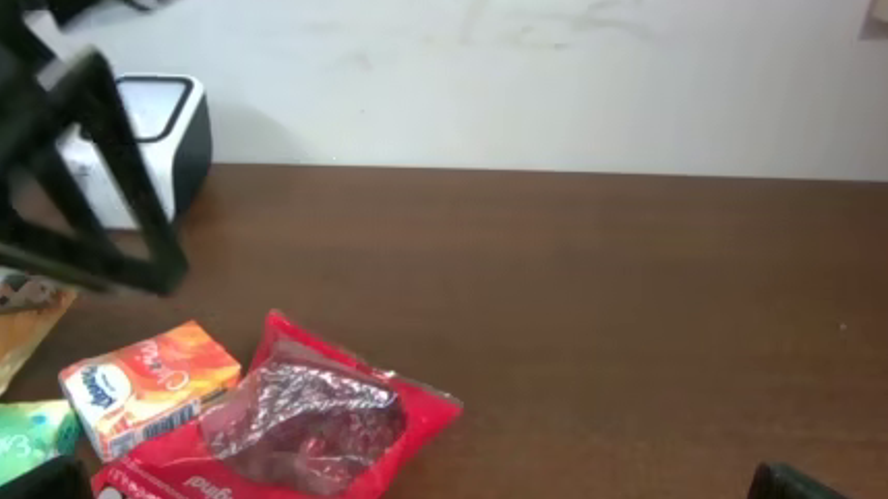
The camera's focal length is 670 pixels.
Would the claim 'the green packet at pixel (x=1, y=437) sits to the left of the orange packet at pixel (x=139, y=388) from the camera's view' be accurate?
Yes.
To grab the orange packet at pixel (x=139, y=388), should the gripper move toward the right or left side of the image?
Left.
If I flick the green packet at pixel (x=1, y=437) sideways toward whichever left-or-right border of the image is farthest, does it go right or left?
Right.
